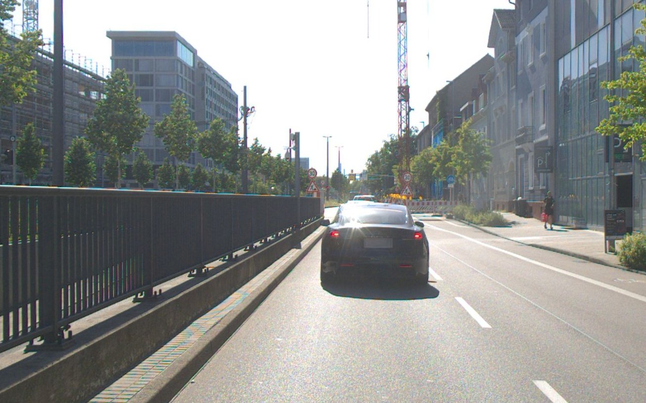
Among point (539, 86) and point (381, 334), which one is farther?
point (539, 86)

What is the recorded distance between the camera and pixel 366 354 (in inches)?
310

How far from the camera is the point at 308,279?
15.0 m

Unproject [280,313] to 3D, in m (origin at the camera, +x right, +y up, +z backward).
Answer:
(-0.56, -1.42, -10.73)

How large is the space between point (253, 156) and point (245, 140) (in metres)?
9.93

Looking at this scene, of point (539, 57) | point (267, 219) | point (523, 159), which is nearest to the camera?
point (267, 219)

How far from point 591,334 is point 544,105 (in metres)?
41.3

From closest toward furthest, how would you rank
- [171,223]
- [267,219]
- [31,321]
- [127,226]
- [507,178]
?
[31,321]
[127,226]
[171,223]
[267,219]
[507,178]

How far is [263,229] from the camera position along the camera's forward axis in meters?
16.6

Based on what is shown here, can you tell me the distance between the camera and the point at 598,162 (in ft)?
124

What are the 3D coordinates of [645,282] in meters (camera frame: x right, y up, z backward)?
(6.54, -1.57, -15.80)

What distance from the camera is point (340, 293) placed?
42.6 ft

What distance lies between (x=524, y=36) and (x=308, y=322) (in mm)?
47757

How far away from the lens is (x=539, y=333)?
9256 mm

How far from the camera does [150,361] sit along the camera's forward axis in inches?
265

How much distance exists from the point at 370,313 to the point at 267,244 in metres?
6.50

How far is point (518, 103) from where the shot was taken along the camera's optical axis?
2196 inches

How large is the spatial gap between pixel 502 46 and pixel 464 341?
187ft

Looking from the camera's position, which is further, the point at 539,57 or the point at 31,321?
the point at 539,57

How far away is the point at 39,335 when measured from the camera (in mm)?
4981

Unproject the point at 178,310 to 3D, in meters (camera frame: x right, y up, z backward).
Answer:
(-1.42, -1.03, -8.04)

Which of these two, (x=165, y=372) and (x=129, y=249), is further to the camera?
(x=129, y=249)

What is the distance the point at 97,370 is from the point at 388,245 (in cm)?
833
